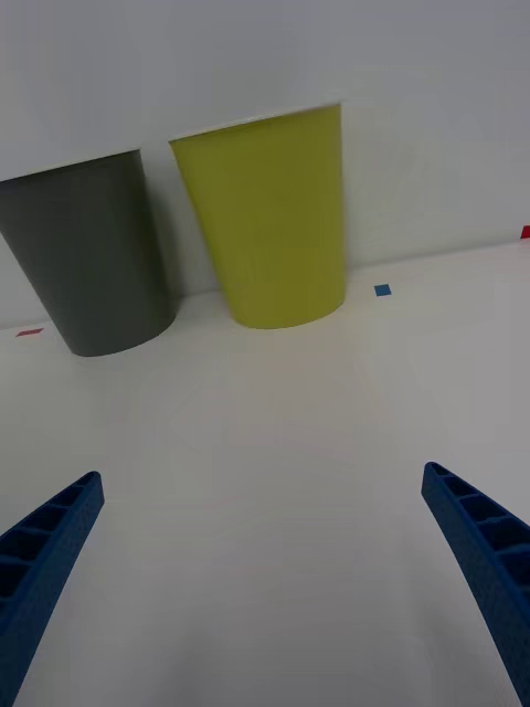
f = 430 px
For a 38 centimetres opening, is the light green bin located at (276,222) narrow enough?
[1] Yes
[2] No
1
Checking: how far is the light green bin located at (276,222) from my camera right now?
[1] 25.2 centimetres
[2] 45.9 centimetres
2
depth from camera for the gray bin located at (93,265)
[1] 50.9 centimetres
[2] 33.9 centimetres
1
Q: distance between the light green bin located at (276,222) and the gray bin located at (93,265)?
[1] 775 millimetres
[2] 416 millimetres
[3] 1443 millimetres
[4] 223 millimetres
4
